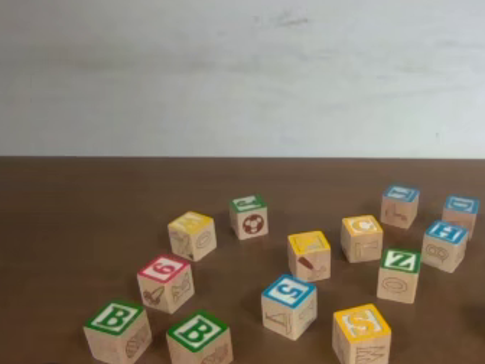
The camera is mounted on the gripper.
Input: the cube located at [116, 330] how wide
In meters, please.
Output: 0.047
